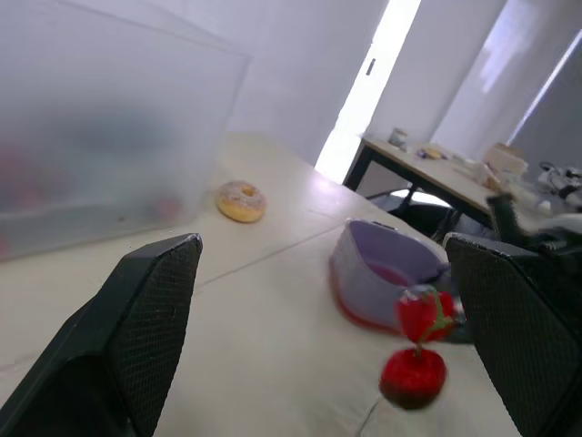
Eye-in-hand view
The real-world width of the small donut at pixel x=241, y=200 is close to 7.6 centimeters.
